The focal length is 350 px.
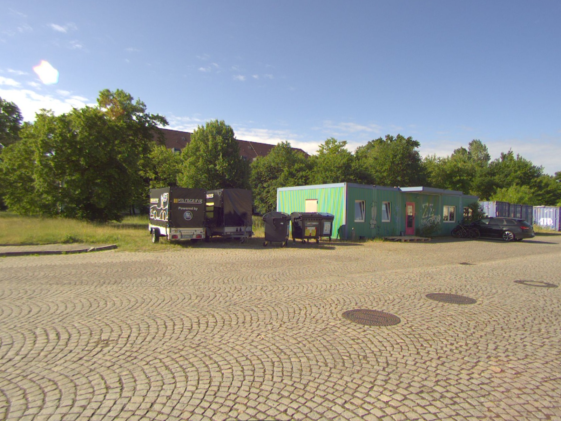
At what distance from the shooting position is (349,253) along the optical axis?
1256 centimetres

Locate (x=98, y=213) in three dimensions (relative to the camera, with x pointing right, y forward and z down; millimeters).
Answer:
(-17035, 31464, 257)

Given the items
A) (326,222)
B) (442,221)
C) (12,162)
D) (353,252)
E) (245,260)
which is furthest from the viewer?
(12,162)

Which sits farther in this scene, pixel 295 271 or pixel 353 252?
pixel 353 252

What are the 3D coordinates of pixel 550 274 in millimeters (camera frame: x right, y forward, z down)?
(6677, 8864, 1521)

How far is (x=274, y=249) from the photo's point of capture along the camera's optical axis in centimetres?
1266

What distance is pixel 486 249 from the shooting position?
50.8 feet

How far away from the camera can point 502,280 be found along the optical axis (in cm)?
779

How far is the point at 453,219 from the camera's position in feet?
86.6

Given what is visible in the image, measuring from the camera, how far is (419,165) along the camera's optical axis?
2338 inches

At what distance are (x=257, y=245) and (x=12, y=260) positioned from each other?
26.4 ft

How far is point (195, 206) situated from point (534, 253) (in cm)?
1398

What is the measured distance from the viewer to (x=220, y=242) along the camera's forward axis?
48.6 feet

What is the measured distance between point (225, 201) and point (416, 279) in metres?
9.54

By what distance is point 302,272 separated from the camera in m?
8.58

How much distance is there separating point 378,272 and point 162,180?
162 feet

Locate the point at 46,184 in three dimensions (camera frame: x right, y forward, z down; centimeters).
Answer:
(-1810, 2589, -194)

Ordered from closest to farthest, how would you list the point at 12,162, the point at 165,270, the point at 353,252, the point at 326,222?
the point at 165,270 → the point at 353,252 → the point at 326,222 → the point at 12,162

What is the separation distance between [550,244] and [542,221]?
83.4 ft

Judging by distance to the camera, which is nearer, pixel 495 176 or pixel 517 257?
pixel 517 257

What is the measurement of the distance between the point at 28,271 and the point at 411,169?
189 feet

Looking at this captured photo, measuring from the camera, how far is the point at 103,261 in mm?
9053

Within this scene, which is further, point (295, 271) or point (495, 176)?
point (495, 176)
